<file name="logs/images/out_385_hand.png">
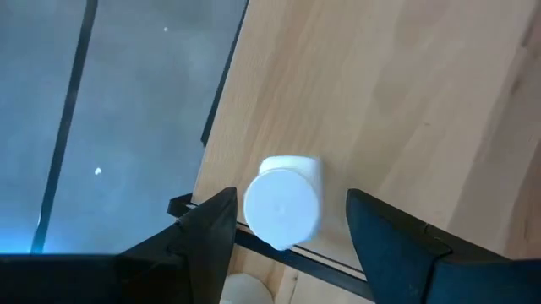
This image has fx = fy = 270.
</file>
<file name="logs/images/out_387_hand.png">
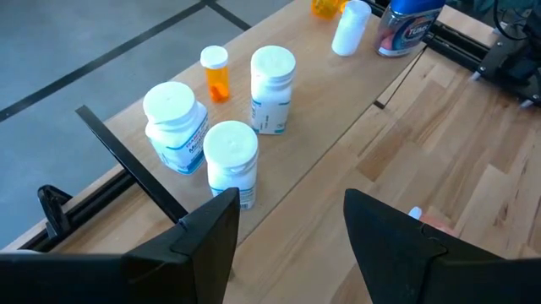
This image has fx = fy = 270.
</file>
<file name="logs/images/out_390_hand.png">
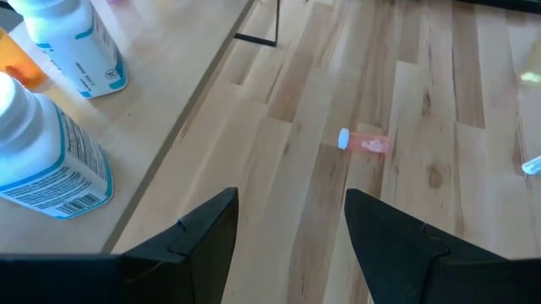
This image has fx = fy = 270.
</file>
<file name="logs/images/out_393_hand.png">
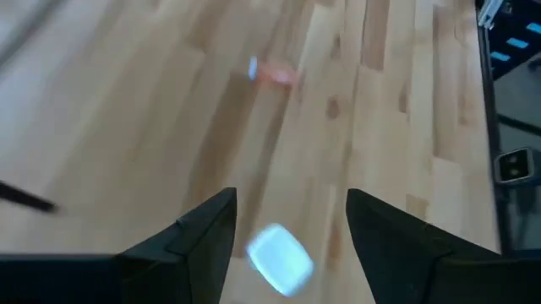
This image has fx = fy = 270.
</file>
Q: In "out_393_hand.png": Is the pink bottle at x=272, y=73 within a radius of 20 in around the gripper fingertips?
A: Yep
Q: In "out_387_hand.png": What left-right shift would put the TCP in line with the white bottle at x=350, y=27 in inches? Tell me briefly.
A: My estimate is 3.3 in to the right.
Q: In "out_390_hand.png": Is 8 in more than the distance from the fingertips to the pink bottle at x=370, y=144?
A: Nope
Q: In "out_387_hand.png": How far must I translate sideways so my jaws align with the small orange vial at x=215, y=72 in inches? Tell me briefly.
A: Should be 2.7 in to the left.
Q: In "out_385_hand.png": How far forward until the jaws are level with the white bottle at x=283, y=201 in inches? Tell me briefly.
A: Around 0.8 in forward.
